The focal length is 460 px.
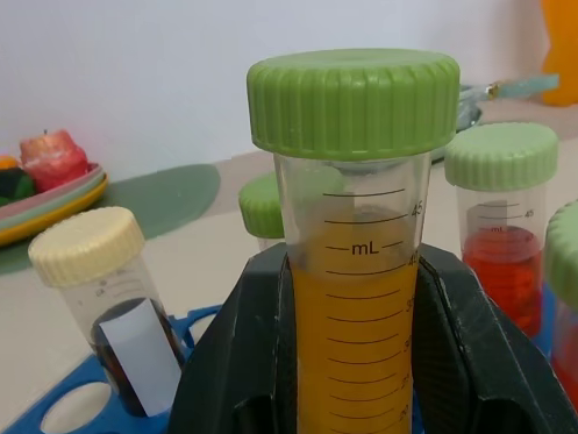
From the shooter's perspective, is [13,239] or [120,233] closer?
[120,233]

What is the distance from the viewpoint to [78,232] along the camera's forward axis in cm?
16.1

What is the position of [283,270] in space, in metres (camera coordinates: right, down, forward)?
(-0.001, 0.010, 0.082)

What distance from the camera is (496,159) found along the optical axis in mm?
137

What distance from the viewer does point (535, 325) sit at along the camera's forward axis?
0.166m

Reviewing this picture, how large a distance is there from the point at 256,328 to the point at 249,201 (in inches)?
3.20

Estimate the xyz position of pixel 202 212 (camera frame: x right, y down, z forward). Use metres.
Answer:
(-0.087, -0.005, 0.468)

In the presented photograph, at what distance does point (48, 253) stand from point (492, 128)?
15.2 centimetres

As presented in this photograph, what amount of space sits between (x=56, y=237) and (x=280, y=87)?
0.124 metres

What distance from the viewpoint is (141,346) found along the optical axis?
0.539 ft

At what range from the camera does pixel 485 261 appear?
156mm

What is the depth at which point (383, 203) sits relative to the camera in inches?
2.85

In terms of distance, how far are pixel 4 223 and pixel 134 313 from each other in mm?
374

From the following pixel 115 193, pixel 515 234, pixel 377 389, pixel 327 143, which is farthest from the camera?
pixel 115 193

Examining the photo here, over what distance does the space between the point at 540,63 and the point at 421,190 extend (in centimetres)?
60.3

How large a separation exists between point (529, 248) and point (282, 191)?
0.360ft

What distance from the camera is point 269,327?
0.222 ft

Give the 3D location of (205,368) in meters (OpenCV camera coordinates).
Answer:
(-0.011, 0.021, 0.064)

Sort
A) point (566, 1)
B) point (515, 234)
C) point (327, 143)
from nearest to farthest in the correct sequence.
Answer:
point (327, 143)
point (515, 234)
point (566, 1)

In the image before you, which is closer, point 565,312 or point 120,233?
point 565,312

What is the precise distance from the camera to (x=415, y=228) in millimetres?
78

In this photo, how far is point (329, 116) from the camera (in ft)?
0.206

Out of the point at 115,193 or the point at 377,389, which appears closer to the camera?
the point at 377,389
